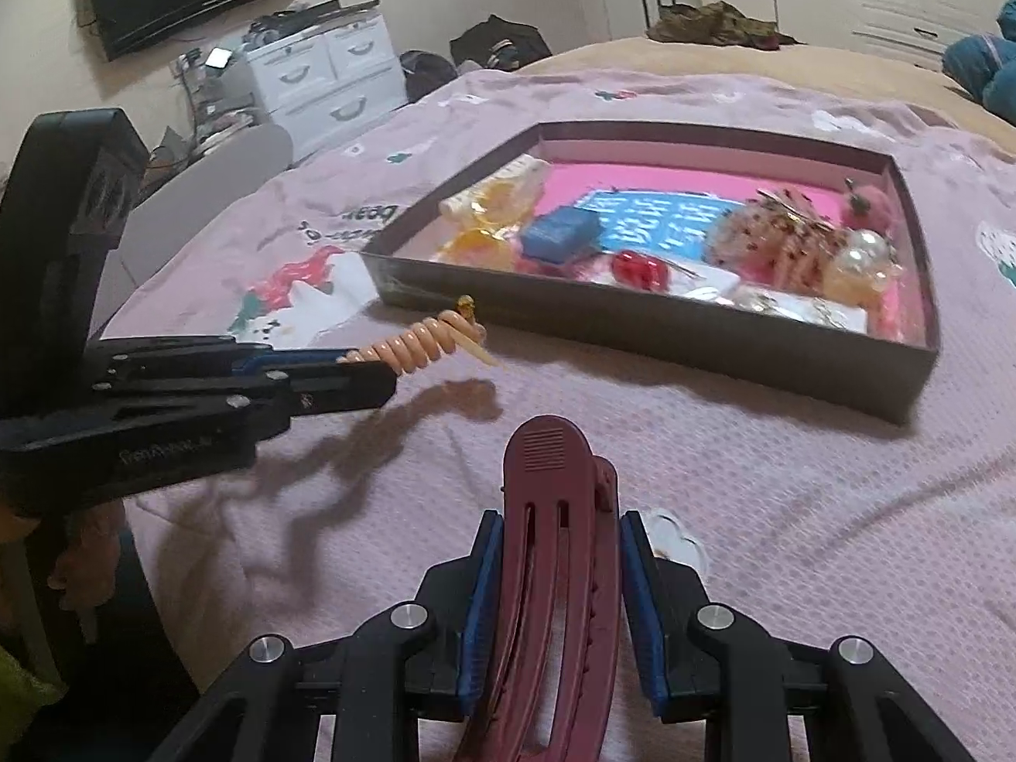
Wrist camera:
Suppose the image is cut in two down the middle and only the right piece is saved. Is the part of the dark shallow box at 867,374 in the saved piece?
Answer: yes
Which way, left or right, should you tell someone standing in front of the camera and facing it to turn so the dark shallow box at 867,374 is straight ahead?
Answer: left
